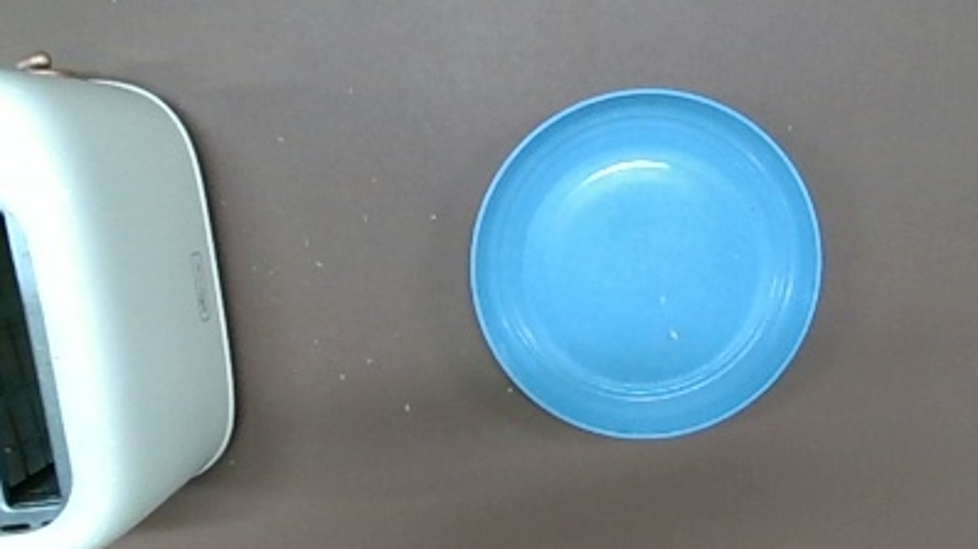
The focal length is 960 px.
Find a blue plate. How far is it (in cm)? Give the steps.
Pixel: (649, 235)
Endpoints: (523, 387), (769, 141)
Span in the image = sqrt((769 - 523)^2 + (387 - 141)^2) = 348 px
True span: about 19.6 cm
Distance = focal length * true span / span in the image = 960 * 19.6 / 348 = 54.1 cm
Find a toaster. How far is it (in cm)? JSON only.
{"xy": [40, 195], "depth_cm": 39.3}
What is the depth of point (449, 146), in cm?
55.0
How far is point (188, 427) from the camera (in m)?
0.492
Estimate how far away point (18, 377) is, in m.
0.423
